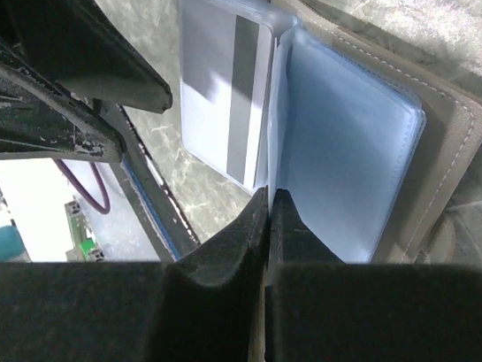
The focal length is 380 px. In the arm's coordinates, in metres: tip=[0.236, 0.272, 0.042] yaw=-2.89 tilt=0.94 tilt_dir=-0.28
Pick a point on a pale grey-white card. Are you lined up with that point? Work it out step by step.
Pale grey-white card: pixel (220, 88)
Spot straight below the gripper: (304, 181)
Error right in the picture ~ -0.056 m
Error up in the picture ~ 0.029 m
Picture right, in the arm's axes = (cos(yaw), sin(yaw)) = (cos(-2.89), sin(-2.89)) = (-0.969, -0.249)
Picture up, in the arm's axes = (-sin(yaw), cos(yaw)) = (0.249, -0.969)
Move = error right * picture right + error up * picture up = -0.056 * (-0.969, -0.249) + 0.029 * (0.249, -0.969) = (0.061, -0.014) m
New position = tip + move = (0.236, 0.272) + (0.061, -0.014) = (0.297, 0.258) m
Distance to move = sqrt(0.061**2 + (-0.014)**2) = 0.063 m
Lined up (within 0.02 m)? 0.063 >= 0.02, so no
